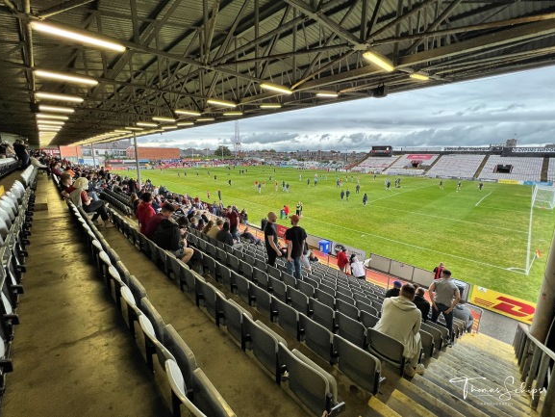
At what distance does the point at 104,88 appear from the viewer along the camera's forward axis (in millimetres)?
13474

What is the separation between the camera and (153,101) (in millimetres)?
17854

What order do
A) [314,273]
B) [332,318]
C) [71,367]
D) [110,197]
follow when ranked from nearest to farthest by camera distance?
[71,367] → [332,318] → [314,273] → [110,197]

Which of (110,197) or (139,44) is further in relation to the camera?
(110,197)

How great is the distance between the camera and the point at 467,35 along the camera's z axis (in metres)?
6.87

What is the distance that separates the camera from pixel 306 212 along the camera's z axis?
79.9 ft

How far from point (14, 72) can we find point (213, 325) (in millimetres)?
13195

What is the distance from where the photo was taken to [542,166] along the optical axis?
174 feet

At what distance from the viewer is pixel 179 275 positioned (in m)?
4.67

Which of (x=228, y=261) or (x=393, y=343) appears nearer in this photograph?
(x=393, y=343)

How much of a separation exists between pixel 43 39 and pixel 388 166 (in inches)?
2947

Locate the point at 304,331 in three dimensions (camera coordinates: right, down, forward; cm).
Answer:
(36, 165, 373)

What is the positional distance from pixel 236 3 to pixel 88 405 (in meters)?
7.10

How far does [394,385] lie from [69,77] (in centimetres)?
940

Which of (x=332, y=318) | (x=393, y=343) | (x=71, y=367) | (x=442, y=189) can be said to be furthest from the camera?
(x=442, y=189)

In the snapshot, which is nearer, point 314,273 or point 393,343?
point 393,343

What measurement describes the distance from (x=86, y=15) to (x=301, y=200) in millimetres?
24509

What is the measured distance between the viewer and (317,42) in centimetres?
829

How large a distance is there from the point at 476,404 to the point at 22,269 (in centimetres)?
672

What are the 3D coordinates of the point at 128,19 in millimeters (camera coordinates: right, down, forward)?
(-3335, -4216, 6277)

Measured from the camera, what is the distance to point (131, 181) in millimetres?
16718

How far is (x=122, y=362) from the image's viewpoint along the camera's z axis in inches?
98.9

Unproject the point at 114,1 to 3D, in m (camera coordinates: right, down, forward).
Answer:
(-3.26, -4.15, 5.63)
